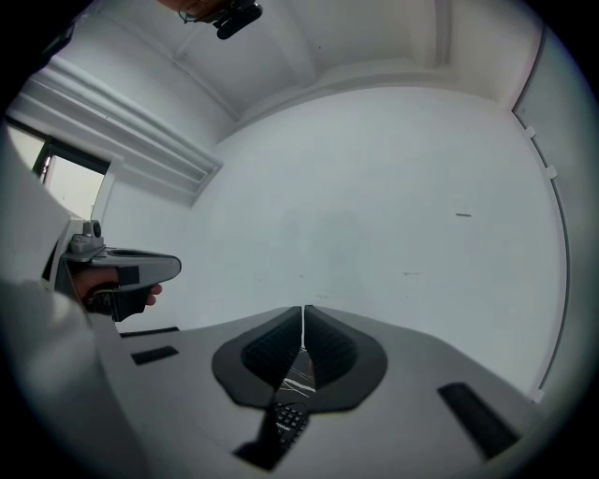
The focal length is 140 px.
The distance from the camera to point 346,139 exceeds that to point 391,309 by 22 cm.
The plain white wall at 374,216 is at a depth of 59 cm.
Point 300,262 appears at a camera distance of 71 cm.
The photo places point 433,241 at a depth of 47 cm.
